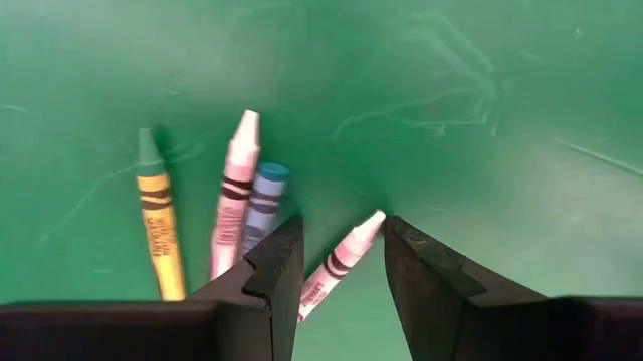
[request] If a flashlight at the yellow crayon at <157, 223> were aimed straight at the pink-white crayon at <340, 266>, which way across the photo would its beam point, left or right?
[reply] right
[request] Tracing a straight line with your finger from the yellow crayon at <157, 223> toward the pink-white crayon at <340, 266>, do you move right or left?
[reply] right
